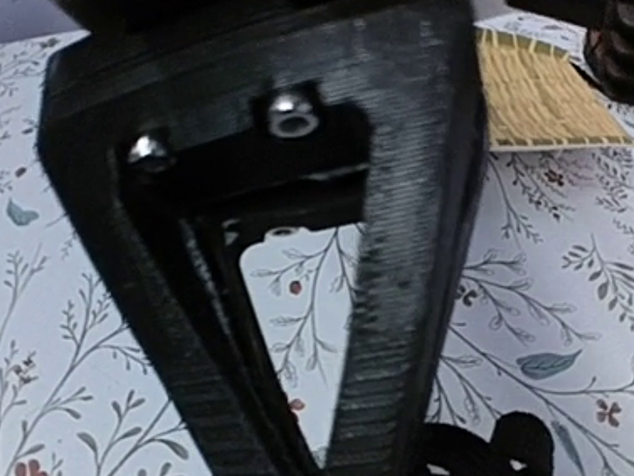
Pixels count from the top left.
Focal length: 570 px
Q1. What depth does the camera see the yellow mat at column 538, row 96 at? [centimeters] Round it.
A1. It's 38 centimeters away.

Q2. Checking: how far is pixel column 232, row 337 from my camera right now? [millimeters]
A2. It's 82 millimeters away.

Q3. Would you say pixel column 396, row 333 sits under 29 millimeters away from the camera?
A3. No

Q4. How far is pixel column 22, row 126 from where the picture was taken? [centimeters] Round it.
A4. Looks like 34 centimeters.

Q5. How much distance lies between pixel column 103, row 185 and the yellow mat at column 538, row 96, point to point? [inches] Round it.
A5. Straight line: 14 inches.

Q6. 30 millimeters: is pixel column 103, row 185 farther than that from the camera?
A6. Yes

